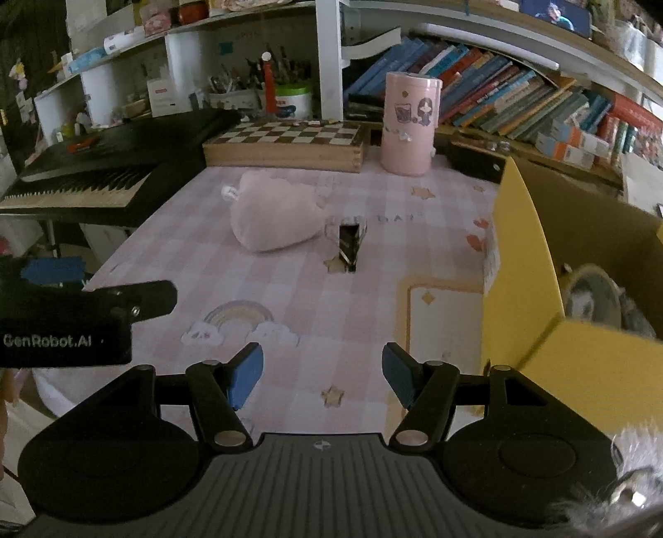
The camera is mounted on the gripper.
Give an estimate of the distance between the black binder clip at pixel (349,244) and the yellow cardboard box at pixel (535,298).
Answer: 18.0 cm
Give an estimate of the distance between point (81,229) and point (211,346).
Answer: 139.4 cm
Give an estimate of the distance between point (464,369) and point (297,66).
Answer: 78.4 cm
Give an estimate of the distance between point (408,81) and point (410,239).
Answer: 23.6 cm
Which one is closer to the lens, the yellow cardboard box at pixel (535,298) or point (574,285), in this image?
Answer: the yellow cardboard box at pixel (535,298)
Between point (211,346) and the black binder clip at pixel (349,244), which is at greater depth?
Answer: the black binder clip at pixel (349,244)
